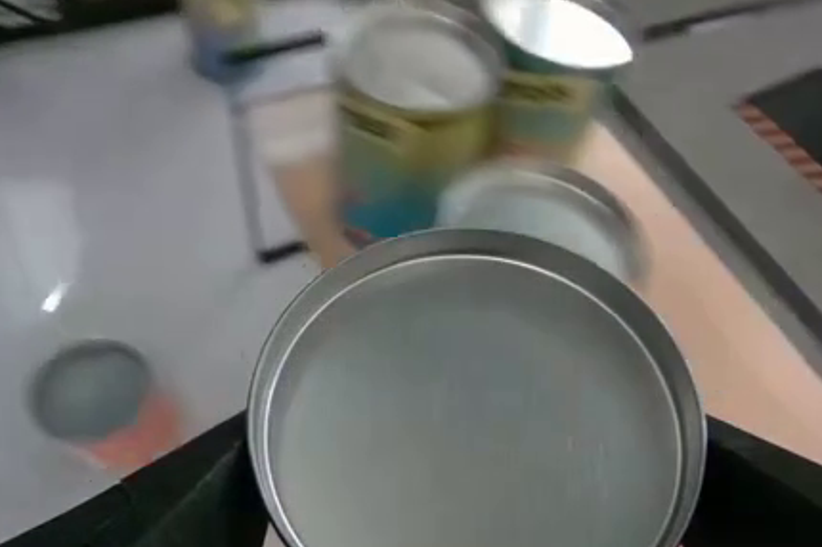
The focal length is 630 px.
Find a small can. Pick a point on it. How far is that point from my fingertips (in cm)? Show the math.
Where the fingertips would meet: pixel (487, 445), depth ≈ 10.9 cm
Small can: pixel (417, 60), depth ≈ 24.8 cm
Forward = object depth - fingertip depth = 24.8 - 10.9 = 13.9 cm
Right of the fingertips ≈ -1.4 cm
Down from the fingertips ≈ -12.9 cm
Total distance = √(forward² + right² + down²) = √(13.9² + (-1.4)² + (-12.9)²) = 19.0 cm
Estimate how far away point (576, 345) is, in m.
0.10
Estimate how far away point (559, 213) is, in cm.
21.7
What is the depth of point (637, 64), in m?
1.99
